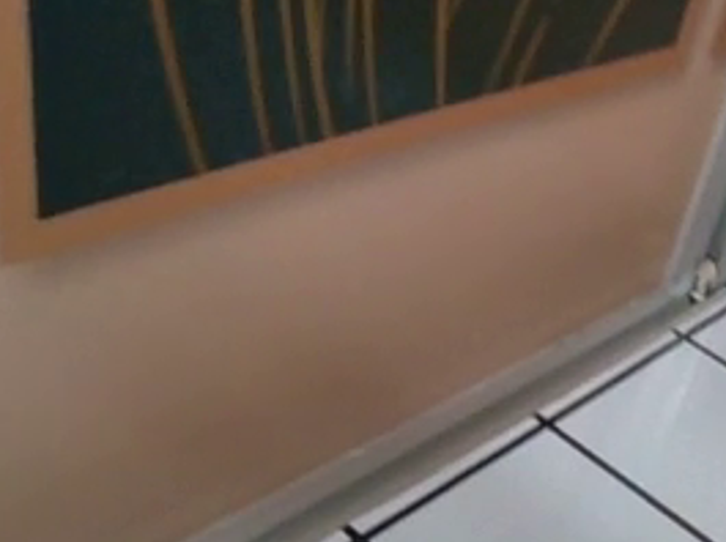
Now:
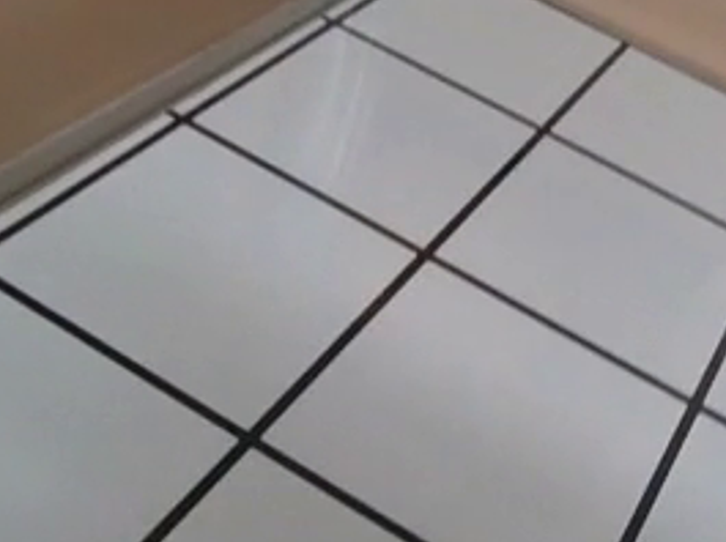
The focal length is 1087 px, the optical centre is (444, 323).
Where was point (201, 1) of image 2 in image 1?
[565, 304]
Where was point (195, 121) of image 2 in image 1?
[557, 426]
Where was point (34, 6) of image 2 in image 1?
[435, 314]
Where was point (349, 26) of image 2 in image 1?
[697, 341]
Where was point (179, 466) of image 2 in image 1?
out of view
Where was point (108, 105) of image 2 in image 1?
[478, 395]
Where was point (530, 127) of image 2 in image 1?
out of view
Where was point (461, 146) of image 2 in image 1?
out of view
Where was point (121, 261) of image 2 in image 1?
out of view
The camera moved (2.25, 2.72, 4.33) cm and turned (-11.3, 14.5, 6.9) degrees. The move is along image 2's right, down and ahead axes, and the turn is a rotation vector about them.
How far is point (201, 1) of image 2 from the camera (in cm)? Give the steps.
Match in image 1: (565, 304)
Lens distortion: small
Corrected for the turn = (565, 304) rotated by (11.3, -14.5, -6.9) degrees = (271, 87)
Shift in y = 87 - 1 = 86 px
Pixels from centre = 87 - 323 = -236 px
Depth = (focal length * move down - pixels from centre * move ahead) / shift = (1087 * 2.72 - (-236) * 4.33) / 86 = (2956.64 - (-1021.88)) / 86 = 3978.52 / 86 = 46.3 cm
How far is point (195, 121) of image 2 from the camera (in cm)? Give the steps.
Match in image 1: (557, 426)
Lens distortion: small
Corrected for the turn = (557, 426) rotated by (11.3, -14.5, -6.9) degrees = (279, 213)
Shift in y = 213 - 121 = 92 px
Pixels from centre = 213 - 323 = -110 px
Depth = (focal length * move down - pixels from centre * move ahead) / shift = (1087 * 2.72 - (-110) * 4.33) / 92 = (2956.64 - (-476.3)) / 92 = 3432.94 / 92 = 37.3 cm
